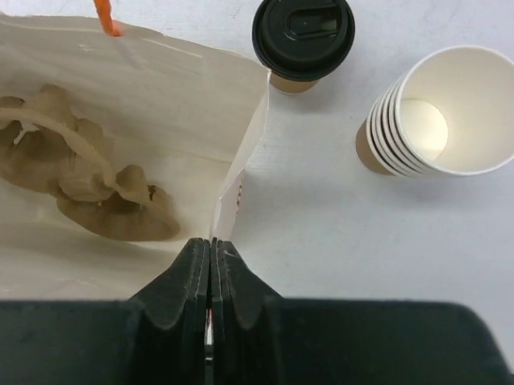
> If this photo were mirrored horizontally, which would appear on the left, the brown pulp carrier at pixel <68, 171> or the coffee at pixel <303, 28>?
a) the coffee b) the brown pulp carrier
a
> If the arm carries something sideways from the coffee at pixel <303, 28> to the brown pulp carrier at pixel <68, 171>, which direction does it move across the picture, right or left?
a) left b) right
a
